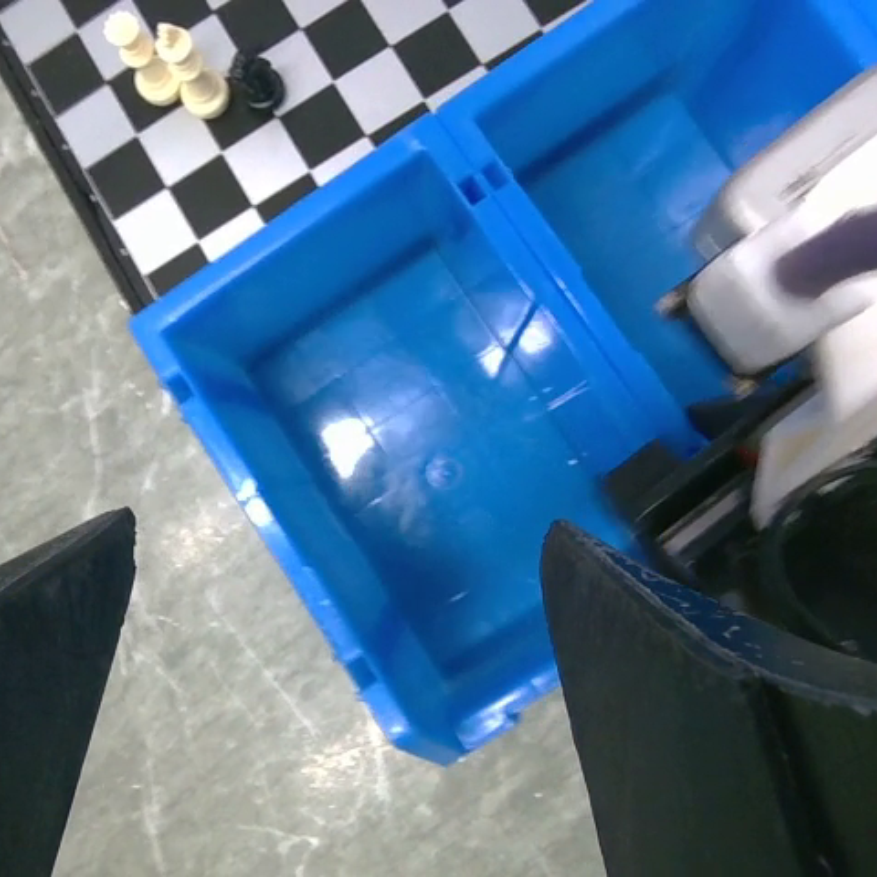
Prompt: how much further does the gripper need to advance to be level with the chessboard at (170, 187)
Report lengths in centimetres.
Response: About 27.4cm

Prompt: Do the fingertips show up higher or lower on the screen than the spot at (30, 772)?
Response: Higher

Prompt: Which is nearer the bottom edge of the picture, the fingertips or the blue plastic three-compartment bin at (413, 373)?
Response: The fingertips

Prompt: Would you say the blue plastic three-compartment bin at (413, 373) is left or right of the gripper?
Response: Right

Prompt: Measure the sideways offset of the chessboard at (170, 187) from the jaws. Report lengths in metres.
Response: Left by 0.104m

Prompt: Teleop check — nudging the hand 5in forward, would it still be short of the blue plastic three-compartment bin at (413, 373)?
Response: Yes

